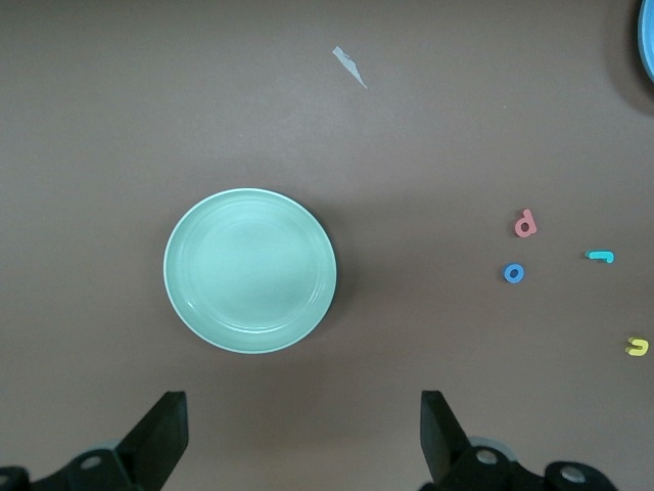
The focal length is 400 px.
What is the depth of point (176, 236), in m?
0.448
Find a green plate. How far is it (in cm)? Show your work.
Location: (250, 261)
Endpoints: (164, 271), (335, 271)
Size in pixels = 335 - 164 = 171 px
Real size ≈ 19.8 cm
Distance = focal length · real size / size in pixels = 400 · 19.8 / 171 = 46.3 cm
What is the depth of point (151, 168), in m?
0.451
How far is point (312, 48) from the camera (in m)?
0.432
